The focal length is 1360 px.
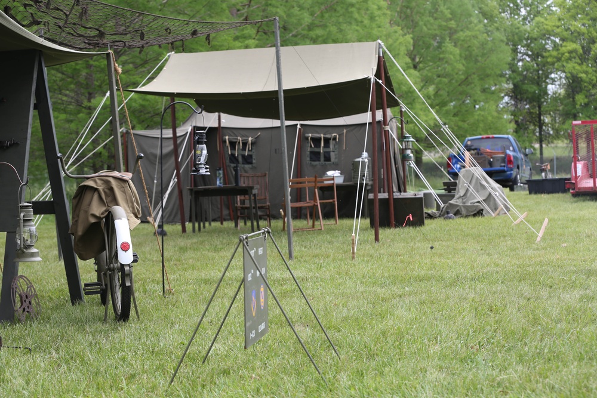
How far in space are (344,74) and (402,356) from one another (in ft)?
35.1

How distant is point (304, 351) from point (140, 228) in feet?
58.8

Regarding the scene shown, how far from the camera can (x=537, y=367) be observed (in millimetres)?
5996

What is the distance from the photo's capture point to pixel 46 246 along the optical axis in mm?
19187

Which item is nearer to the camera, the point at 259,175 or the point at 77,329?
the point at 77,329

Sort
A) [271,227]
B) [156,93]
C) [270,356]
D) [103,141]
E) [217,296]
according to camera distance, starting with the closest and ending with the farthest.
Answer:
[270,356]
[217,296]
[156,93]
[271,227]
[103,141]

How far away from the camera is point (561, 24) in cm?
5341

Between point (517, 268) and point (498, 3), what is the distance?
5004 cm

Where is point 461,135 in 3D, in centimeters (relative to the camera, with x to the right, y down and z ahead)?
(553, -217, 4609)

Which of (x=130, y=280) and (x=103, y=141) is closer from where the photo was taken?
(x=130, y=280)

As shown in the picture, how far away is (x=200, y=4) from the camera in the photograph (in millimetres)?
23937

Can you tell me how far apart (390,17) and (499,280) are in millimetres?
28063

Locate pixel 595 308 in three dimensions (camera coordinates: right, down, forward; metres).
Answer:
(1.77, 0.65, 8.06)

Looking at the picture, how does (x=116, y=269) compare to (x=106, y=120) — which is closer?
(x=116, y=269)

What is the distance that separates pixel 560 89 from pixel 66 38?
51.7 metres

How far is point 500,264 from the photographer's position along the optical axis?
38.3 feet

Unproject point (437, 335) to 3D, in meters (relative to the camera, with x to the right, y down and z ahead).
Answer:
(0.74, 0.72, 7.22)

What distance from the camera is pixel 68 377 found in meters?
6.41

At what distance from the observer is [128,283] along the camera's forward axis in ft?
26.3

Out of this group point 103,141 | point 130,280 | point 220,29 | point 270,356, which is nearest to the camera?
point 270,356

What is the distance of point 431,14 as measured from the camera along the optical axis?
4566 centimetres

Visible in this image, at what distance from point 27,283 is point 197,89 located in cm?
910

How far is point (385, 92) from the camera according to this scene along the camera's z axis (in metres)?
19.4
